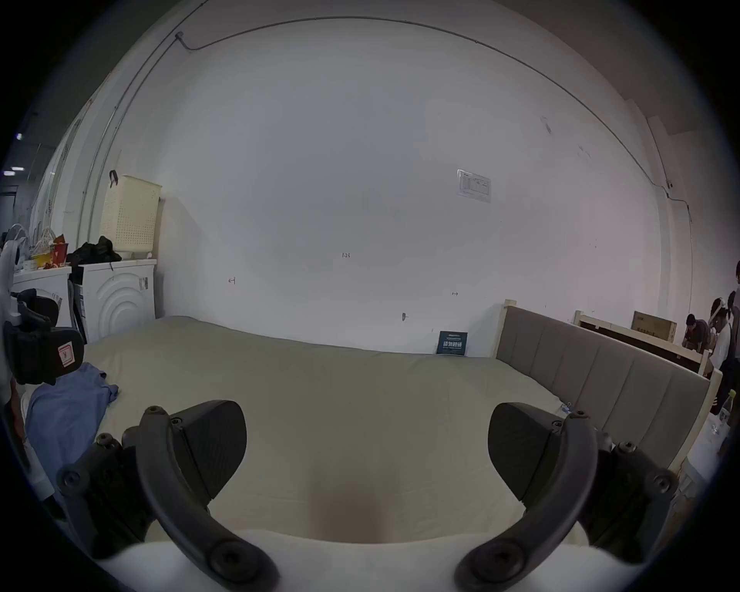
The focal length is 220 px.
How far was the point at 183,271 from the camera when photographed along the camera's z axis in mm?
1047

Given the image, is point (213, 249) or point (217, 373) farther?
point (213, 249)

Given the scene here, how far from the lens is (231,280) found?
1.071 m

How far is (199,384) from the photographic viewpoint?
20.27 inches

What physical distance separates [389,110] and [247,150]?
876 mm

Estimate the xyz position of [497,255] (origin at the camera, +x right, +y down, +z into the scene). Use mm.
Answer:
(741, -240, 1123)

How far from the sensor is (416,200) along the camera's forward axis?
106.8cm

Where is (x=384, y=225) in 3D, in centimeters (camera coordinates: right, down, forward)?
(7.1, -36.2, 107.8)

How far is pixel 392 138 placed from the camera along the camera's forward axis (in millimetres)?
1013

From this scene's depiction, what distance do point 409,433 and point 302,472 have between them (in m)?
0.288

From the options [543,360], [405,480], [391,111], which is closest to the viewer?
[405,480]

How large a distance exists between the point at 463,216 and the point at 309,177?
856 mm

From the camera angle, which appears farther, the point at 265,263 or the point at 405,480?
the point at 265,263

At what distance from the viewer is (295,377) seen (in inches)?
27.91

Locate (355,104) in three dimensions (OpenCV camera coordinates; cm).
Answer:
(-8.9, -113.9, 96.7)

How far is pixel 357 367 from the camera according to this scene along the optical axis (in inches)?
34.18

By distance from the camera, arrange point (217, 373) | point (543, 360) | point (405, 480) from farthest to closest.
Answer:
point (543, 360), point (217, 373), point (405, 480)

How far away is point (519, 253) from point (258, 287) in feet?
5.020

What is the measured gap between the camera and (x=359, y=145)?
3.321 ft

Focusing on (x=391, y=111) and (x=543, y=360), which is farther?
(x=391, y=111)

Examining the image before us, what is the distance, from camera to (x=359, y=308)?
112.3 cm

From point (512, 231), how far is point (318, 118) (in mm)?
1326

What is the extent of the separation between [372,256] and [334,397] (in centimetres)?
70.3
